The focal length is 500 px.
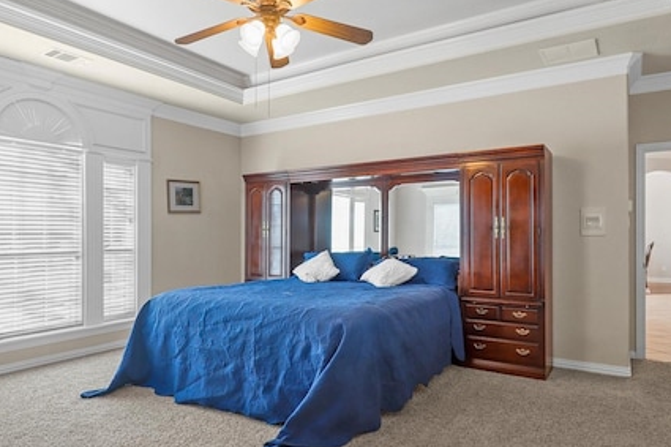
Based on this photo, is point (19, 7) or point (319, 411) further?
point (19, 7)

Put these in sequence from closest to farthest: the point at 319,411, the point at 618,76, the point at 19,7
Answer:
the point at 319,411 < the point at 19,7 < the point at 618,76

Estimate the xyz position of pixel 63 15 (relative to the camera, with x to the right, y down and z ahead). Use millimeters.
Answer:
(-2013, -1542, 3603)

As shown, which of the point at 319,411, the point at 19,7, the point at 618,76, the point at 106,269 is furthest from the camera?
the point at 106,269

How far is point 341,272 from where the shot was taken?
5168 millimetres

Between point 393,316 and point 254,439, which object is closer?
point 254,439

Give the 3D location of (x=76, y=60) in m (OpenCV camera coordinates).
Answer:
(-2.21, -1.39, 4.15)

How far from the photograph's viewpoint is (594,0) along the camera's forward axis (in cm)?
355

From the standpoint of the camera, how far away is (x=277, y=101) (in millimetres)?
5512

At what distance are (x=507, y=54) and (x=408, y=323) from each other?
92.8 inches

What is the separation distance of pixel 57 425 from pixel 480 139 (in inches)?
165

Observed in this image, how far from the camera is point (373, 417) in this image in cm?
293

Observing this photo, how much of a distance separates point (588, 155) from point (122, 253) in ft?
15.0

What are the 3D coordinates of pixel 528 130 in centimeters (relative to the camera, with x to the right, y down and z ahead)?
(176, -85, 465)

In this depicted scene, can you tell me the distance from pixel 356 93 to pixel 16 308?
12.4ft

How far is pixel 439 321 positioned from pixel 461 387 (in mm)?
532

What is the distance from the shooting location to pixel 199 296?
3.68m

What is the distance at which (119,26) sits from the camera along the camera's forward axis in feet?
13.1

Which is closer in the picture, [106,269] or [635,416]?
[635,416]

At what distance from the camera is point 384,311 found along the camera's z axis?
329cm

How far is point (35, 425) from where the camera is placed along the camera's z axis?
2.97 metres

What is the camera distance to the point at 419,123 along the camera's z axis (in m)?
5.23

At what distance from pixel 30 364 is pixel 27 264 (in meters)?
0.88
